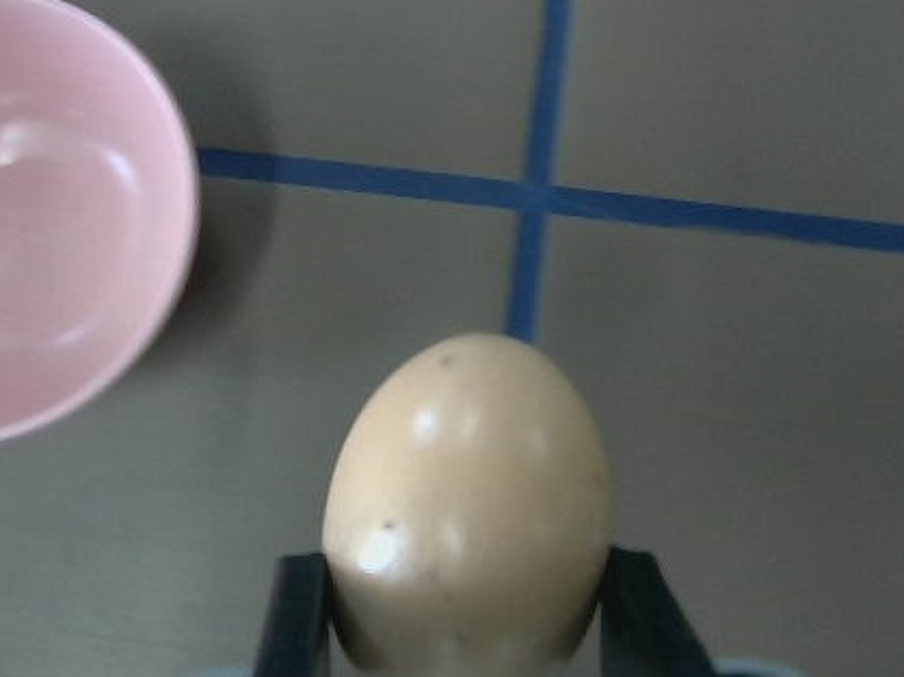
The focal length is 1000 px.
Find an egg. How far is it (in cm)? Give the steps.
Position in the image: (468, 505)
Opposite edges: (323, 533), (608, 533)
Size in the image = 608 − 323 = 285 px
Physical size ≈ 4.2 cm
Distance from the camera = focal length × physical size / size in the image = 1000 × 4.2 / 285 = 14.7 cm
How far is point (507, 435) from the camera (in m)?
0.141
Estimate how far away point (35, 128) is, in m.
0.322
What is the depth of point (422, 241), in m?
0.329
